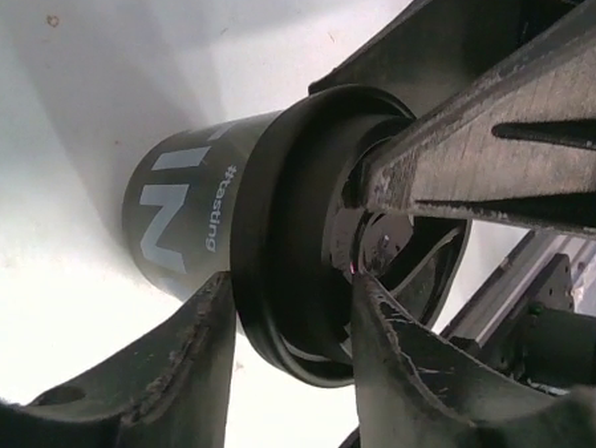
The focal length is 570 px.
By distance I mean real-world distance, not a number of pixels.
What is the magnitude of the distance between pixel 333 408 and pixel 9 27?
0.791 ft

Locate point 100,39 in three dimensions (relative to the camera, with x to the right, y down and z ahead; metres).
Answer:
(-0.072, -0.067, 0.205)

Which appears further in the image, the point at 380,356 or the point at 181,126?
the point at 181,126

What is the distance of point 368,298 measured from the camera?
12.1 centimetres

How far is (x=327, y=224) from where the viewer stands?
13.1 centimetres

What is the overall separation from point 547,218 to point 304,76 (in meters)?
0.163

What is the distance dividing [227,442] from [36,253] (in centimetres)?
12.7

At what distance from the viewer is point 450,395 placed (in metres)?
0.072

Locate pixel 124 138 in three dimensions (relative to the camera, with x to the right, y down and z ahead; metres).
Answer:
(-0.066, -0.032, 0.215)

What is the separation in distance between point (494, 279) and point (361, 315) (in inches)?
14.18

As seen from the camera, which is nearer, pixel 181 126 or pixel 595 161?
pixel 595 161

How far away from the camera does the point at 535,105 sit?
0.137 m

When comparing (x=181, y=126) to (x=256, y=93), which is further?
(x=256, y=93)

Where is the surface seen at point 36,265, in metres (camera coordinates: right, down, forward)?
(-0.090, 0.014, 0.195)

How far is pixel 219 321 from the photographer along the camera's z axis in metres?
0.117

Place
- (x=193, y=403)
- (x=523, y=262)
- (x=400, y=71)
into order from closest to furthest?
(x=193, y=403) < (x=400, y=71) < (x=523, y=262)

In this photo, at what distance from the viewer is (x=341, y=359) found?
0.148 meters

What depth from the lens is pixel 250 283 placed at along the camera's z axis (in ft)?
0.447

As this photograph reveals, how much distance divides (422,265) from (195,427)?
9.2 cm

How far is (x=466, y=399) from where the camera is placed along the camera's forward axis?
0.069 meters

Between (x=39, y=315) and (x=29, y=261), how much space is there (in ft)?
0.064

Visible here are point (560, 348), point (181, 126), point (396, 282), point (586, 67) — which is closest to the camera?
point (586, 67)

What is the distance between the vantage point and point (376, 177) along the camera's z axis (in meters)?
0.137
